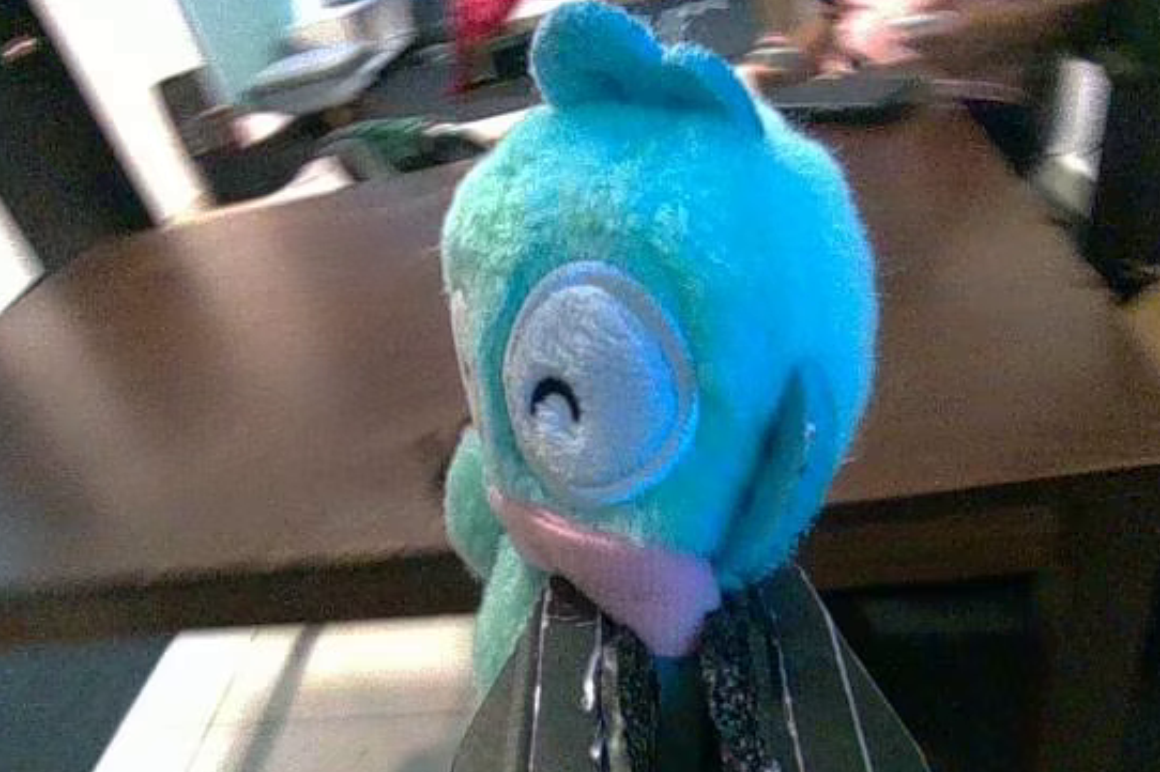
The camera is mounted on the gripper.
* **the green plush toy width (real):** 4.0 cm
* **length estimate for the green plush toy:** 5.7 cm
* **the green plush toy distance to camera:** 7.4 cm
